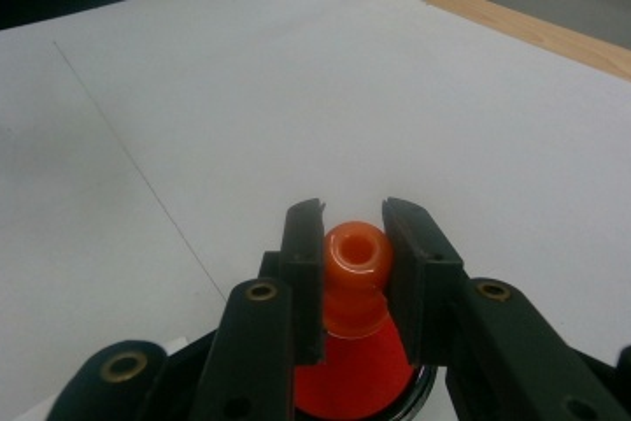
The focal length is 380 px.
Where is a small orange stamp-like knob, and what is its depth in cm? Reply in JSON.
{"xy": [358, 249], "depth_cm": 9.2}
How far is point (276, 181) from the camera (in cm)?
20.2
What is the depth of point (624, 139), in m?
0.219
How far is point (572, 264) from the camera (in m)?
0.165
